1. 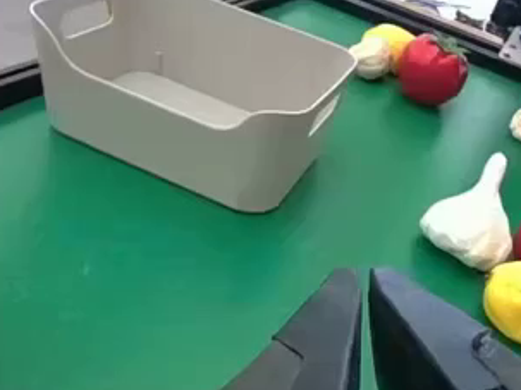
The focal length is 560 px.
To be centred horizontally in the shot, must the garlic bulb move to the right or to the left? left
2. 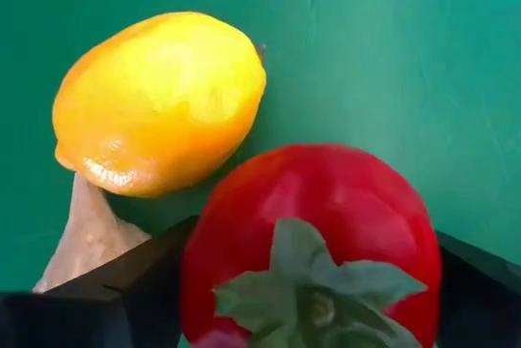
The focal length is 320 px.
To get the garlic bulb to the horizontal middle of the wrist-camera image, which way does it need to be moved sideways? right
